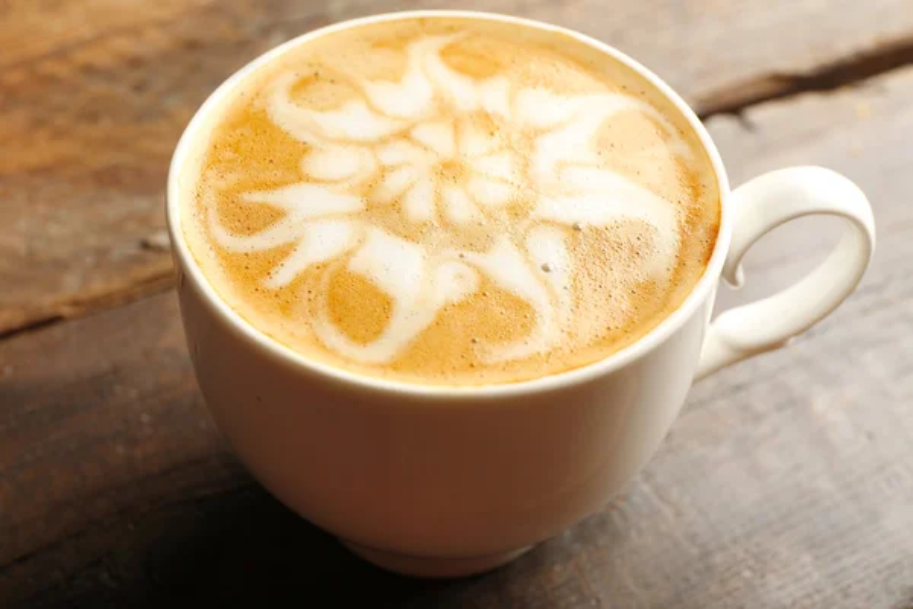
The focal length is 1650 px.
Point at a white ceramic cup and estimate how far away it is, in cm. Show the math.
Position in the image: (515, 431)
Endpoints: (241, 455), (855, 285)
Size in the image = √((855 - 241)² + (455 - 285)²) = 637 px
Real size ≈ 10.9 cm
Distance from the camera = focal length × real size / size in the image = 1650 × 10.9 / 637 = 28.2 cm
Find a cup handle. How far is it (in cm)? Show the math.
Position in the image: (808, 290)
Endpoints: (699, 378), (839, 174)
Size in the image = √((839 - 699)² + (378 - 174)²) = 247 px
Real size ≈ 4.7 cm
Distance from the camera = focal length × real size / size in the image = 1650 × 4.7 / 247 = 31.4 cm
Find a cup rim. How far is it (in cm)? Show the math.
Position in the image: (440, 388)
Endpoints: (166, 215), (728, 247)
Size in the image = √((728 - 166)² + (247 - 215)²) = 563 px
Real size ≈ 9.3 cm
Distance from the camera = focal length × real size / size in the image = 1650 × 9.3 / 563 = 27.3 cm
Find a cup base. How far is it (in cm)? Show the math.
Position in the image: (432, 562)
Endpoints: (340, 541), (531, 547)
Size in the image = √((531 - 340)² + (547 - 541)²) = 191 px
Real size ≈ 3.7 cm
Distance from the camera = focal length × real size / size in the image = 1650 × 3.7 / 191 = 32.0 cm
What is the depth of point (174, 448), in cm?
34.4
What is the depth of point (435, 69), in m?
0.33
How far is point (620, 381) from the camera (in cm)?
27.5
